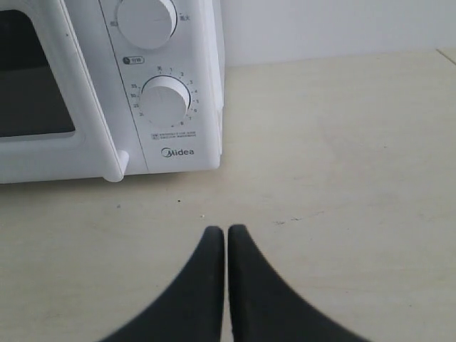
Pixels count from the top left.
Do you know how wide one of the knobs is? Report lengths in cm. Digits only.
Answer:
5
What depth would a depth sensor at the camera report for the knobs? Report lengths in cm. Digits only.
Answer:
33
